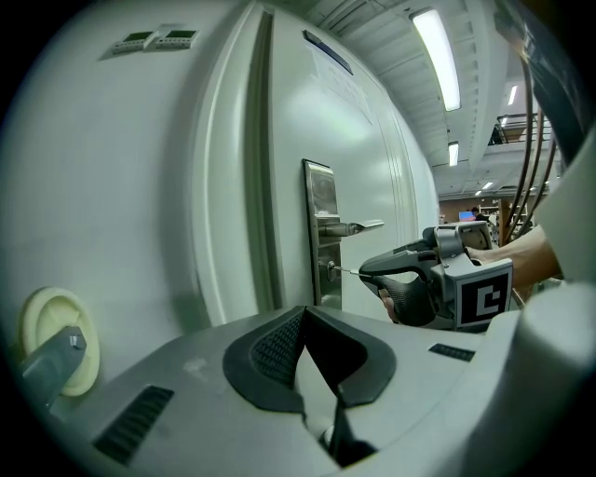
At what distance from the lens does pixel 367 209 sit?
35.7 centimetres

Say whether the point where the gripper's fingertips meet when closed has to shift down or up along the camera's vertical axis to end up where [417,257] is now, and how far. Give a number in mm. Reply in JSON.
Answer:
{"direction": "up", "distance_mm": 29}

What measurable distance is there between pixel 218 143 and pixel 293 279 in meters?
0.226

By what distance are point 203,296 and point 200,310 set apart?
0.021m

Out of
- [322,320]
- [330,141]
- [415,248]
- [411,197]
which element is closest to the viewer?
[322,320]

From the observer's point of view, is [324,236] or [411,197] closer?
[324,236]

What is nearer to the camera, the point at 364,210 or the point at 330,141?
the point at 330,141

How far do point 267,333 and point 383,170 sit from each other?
60.3cm

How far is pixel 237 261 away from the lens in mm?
181

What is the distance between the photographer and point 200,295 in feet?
0.498

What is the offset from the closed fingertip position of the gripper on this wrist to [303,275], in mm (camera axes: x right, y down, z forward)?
(-5, 5, 109)

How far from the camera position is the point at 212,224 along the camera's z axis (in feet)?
0.528

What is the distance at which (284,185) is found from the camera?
19.9 cm

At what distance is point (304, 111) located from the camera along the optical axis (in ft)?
0.735

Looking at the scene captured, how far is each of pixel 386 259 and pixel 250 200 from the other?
20.7cm

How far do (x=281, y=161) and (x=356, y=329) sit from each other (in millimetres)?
219

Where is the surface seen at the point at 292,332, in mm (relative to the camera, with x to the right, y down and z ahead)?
(-6, 65, 86)

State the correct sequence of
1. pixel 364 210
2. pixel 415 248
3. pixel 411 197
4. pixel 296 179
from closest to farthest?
1. pixel 415 248
2. pixel 296 179
3. pixel 364 210
4. pixel 411 197

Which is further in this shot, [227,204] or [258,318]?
[227,204]

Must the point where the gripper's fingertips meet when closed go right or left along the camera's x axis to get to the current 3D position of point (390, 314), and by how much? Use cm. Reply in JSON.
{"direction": "right", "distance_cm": 10.2}

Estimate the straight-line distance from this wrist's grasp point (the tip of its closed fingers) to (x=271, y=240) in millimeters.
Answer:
110

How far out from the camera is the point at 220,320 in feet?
0.527

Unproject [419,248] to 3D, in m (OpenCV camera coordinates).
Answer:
(0.162, 0.014, 0.159)

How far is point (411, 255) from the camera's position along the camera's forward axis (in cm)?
15.5

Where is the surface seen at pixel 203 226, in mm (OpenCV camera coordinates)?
(-121, -14, 154)

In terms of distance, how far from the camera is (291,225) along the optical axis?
8.14 inches

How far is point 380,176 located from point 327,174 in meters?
0.312
